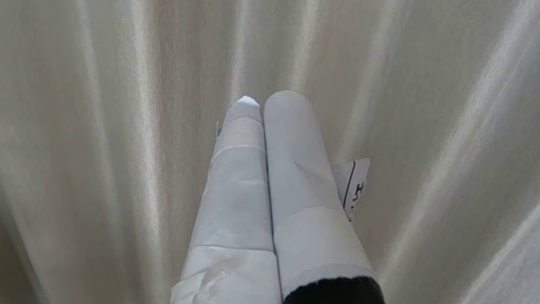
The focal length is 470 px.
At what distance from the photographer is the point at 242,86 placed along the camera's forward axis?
58.6cm

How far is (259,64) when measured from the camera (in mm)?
577

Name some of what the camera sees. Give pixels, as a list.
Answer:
- paper tag (354, 185)

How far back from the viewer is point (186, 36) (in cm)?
53.1

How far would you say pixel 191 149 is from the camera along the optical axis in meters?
0.62
